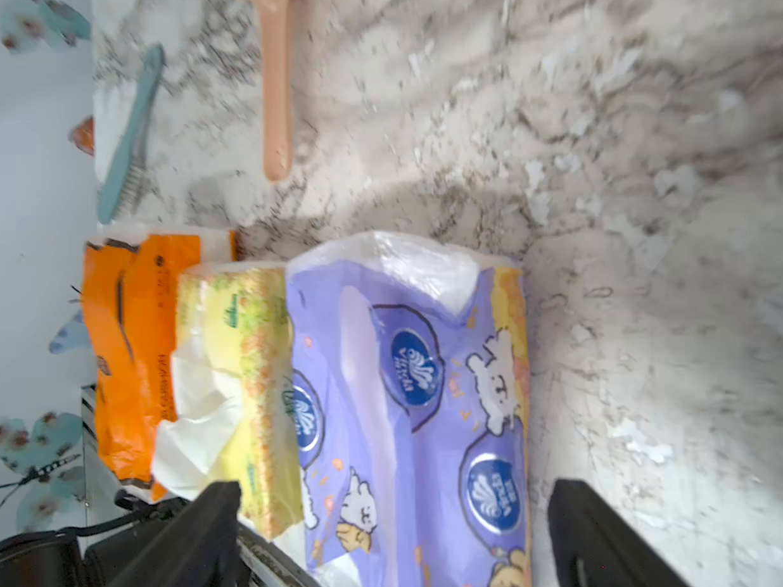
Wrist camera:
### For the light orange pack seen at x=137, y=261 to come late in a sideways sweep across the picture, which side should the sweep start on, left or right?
right

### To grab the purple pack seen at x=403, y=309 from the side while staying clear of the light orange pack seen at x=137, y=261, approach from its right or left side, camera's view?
right

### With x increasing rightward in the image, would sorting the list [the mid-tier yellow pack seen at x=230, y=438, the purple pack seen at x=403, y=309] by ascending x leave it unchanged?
yes

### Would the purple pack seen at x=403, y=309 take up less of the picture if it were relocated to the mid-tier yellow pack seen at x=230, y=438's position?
yes

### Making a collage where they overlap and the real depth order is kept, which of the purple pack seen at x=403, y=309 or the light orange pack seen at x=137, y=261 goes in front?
the purple pack

